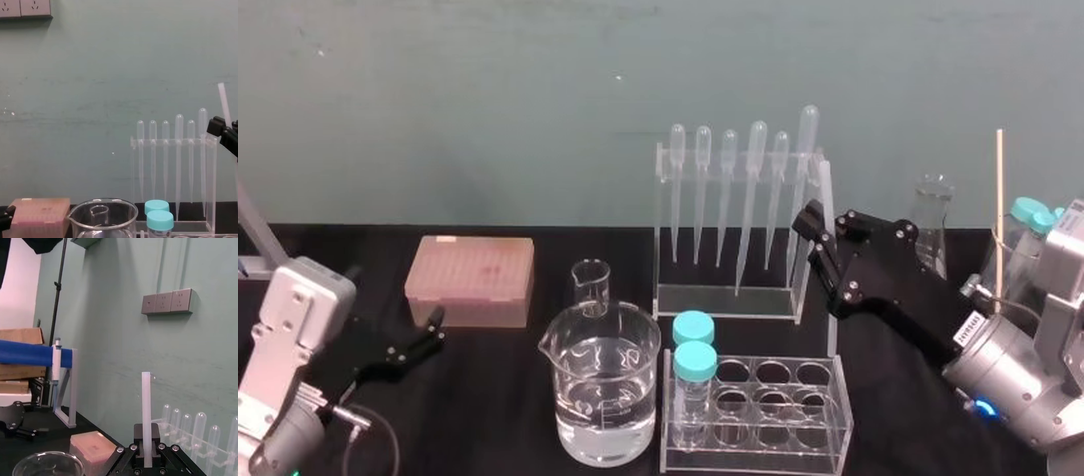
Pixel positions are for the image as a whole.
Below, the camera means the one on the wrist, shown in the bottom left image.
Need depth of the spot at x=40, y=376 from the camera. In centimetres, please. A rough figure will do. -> 193
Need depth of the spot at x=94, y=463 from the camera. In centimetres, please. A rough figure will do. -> 44
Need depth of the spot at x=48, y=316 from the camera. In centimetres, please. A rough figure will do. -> 212
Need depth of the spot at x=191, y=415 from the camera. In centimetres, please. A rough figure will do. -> 72
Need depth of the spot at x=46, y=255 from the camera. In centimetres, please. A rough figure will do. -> 233
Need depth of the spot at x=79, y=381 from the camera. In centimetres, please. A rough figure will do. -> 144
